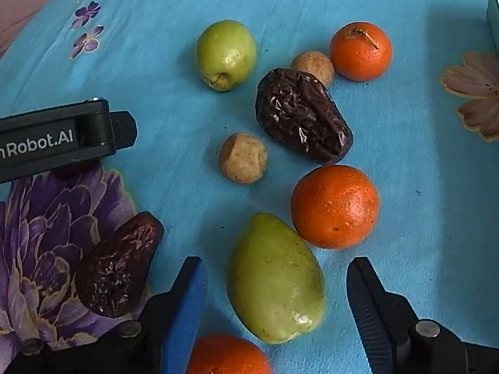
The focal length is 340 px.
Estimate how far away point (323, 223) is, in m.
0.13
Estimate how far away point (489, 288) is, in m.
0.12
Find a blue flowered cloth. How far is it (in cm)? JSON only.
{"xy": [435, 144], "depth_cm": 15.5}
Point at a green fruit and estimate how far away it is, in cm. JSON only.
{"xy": [274, 275], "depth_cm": 11.5}
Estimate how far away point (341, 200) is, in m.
0.12
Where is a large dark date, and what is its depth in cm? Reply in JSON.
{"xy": [295, 109], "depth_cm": 15.3}
